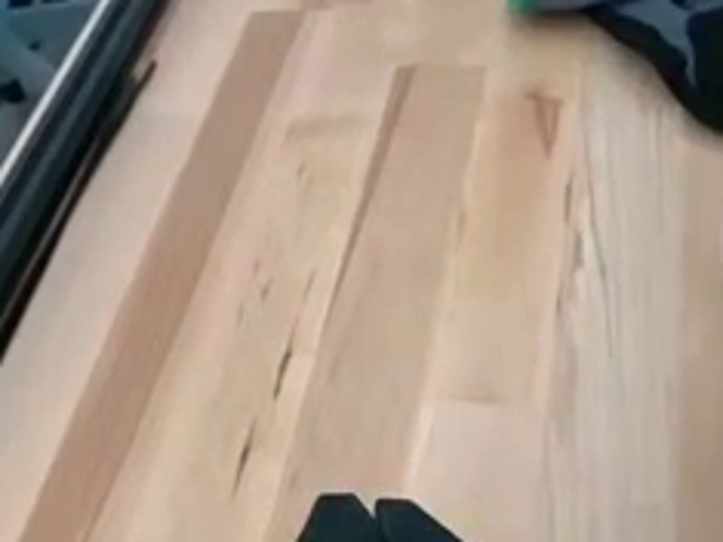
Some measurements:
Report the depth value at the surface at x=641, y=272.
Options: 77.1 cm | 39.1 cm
39.1 cm
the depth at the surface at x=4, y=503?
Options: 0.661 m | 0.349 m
0.349 m
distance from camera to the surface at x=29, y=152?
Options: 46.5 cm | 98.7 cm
46.5 cm
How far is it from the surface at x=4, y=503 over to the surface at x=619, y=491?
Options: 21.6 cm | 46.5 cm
21.6 cm
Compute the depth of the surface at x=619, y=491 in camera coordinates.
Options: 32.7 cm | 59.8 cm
32.7 cm
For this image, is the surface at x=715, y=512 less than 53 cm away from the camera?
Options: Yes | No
Yes
